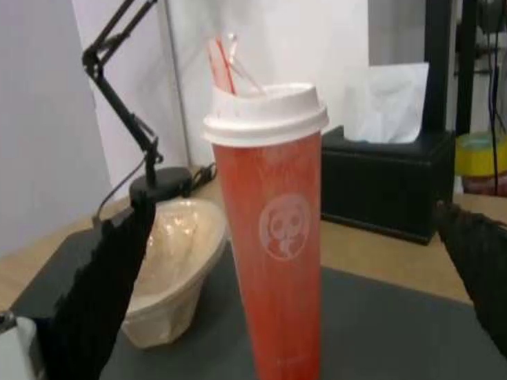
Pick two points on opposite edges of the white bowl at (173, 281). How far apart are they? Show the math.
Real span: about 17.5 cm
Opposite edges: (155, 345), (198, 199)
Span in pixels = sqrt((198 - 155)^2 + (345 - 199)^2) = 152 px
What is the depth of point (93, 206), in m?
1.15
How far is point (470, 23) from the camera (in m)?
1.04
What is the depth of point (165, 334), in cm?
34.1
